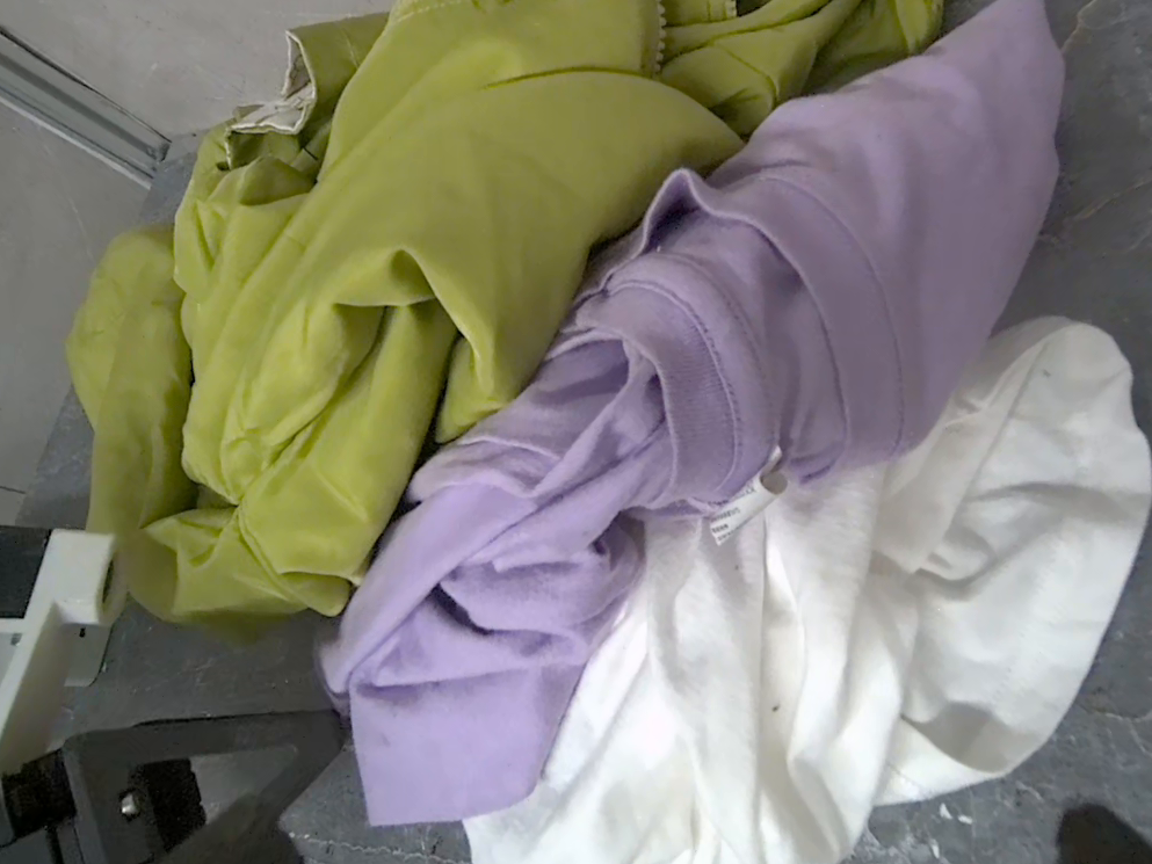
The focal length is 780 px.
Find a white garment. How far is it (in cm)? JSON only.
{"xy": [832, 667], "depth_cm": 21.1}
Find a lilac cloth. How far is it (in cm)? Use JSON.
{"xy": [785, 319], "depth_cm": 19.8}
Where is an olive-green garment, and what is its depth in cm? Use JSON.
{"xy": [338, 314], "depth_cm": 21.1}
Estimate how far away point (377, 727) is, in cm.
26.4
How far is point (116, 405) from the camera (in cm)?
38.7
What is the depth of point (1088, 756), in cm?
21.8
